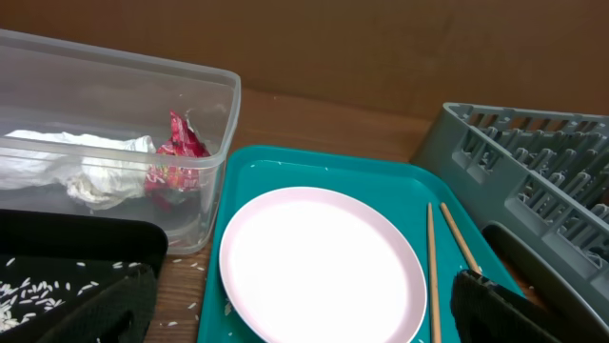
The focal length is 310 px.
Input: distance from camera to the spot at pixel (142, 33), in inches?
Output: roughly 21.0 inches
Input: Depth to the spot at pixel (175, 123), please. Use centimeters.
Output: roughly 34.6 centimeters
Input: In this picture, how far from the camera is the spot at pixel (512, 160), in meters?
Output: roughly 0.353 meters
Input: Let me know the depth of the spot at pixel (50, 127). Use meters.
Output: roughly 0.366 meters
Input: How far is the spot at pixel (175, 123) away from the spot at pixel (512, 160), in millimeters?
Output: roughly 386 millimeters
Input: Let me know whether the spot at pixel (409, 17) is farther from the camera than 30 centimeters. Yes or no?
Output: yes
